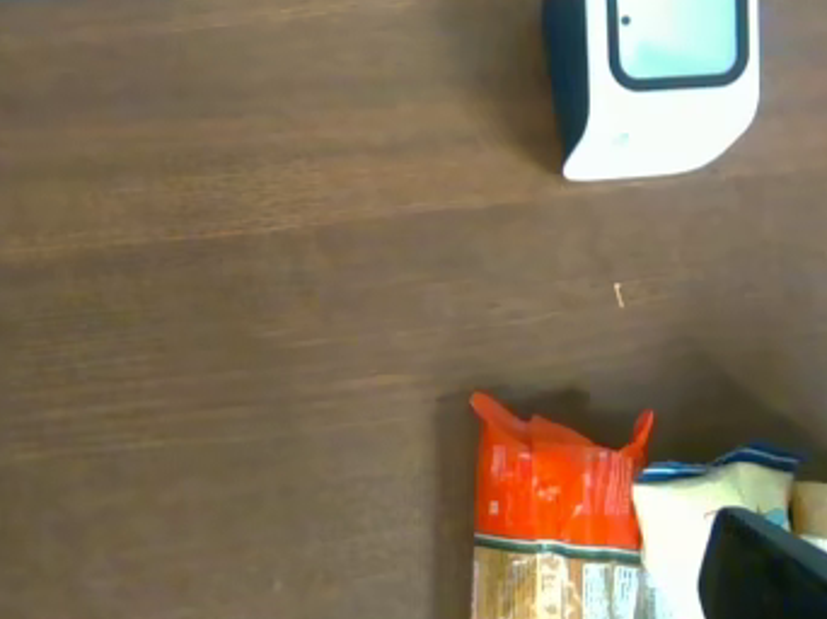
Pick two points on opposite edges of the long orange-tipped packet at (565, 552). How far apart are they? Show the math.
Physical size: about 7.5 cm
Endpoints: (476, 552), (642, 553)
Size in pixels = sqrt((642 - 476)^2 + (553 - 552)^2) = 166 px
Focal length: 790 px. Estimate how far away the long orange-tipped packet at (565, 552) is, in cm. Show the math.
Depth = focal length * physical size / size in pixels = 790 * 7.5 / 166 = 35.7 cm
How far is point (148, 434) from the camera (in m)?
0.384
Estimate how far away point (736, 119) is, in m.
0.390
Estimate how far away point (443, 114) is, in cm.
43.8
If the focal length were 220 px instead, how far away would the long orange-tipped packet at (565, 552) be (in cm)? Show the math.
Depth = focal length * physical size / size in pixels = 220 * 7.5 / 166 = 9.9 cm
